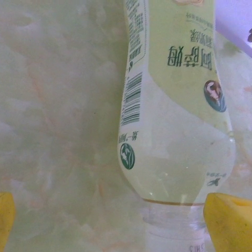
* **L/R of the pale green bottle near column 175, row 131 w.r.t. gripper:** right
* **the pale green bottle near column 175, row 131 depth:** 9.4 centimetres
